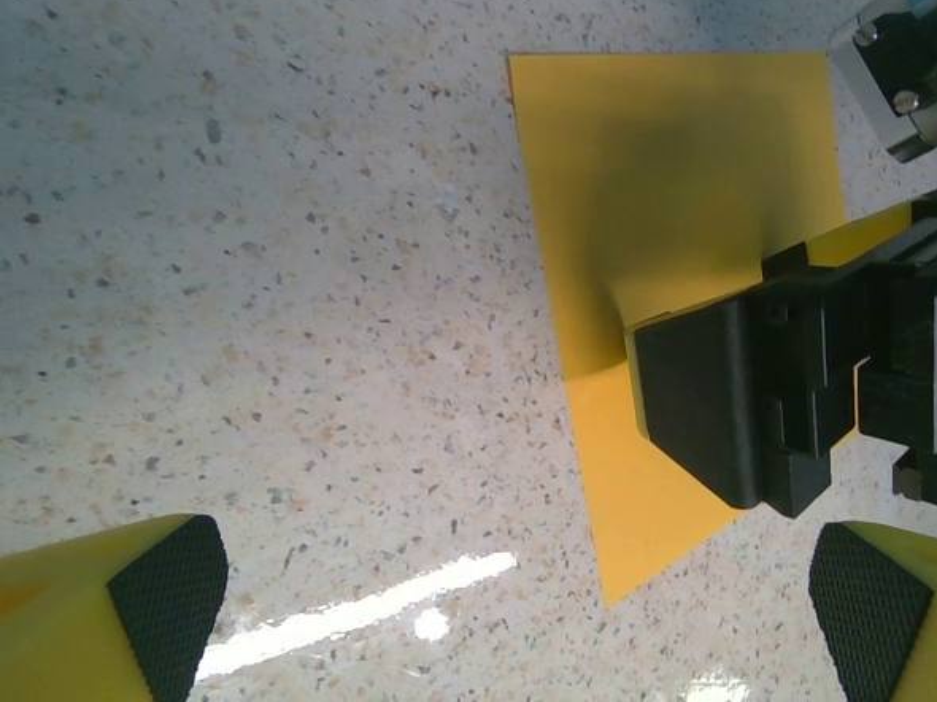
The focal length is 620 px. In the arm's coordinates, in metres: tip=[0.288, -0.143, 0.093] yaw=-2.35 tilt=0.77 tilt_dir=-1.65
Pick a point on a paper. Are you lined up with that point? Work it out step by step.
Paper: pixel (678, 169)
Where the gripper would land if lowered vertically: (327, 448)
Offset right in the image ≈ 0.136 m
Offset up in the image ≈ 0.090 m
Image right, in the arm's axes = (cos(yaw), sin(yaw)) = (cos(-2.35), sin(-2.35)) = (-0.703, -0.711)
Image up, in the arm's axes = (-sin(yaw), cos(yaw)) = (0.711, -0.703)
Move = offset right × image right + offset up × image up = 0.136 × (-0.703, -0.711) + 0.090 × (0.711, -0.703) = (-0.032, -0.160) m
Target = tip + move = (0.288, -0.143) + (-0.032, -0.160) = (0.256, -0.303) m
Length of the move = √((-0.032)² + (-0.160)²) = 0.163 m
Lined up (within 0.02 m)? 0.163 ≥ 0.02, so no
